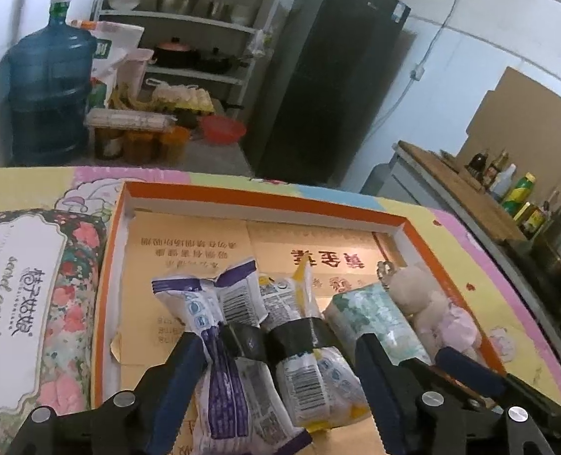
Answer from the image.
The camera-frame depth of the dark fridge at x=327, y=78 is 1.724m.
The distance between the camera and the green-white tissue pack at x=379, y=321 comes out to 0.191m.
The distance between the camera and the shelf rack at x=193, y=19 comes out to 1.421m.
